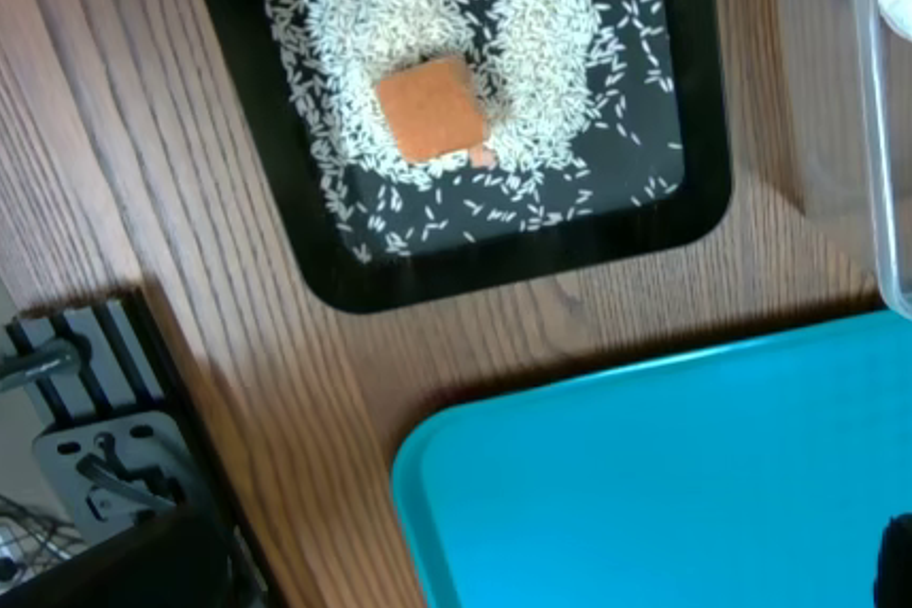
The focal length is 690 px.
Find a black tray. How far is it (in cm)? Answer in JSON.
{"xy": [511, 273], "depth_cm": 32.3}
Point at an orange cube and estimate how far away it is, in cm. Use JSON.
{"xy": [434, 107], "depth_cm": 28.1}
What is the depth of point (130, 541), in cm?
7.8
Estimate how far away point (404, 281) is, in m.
0.325
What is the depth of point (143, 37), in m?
0.287
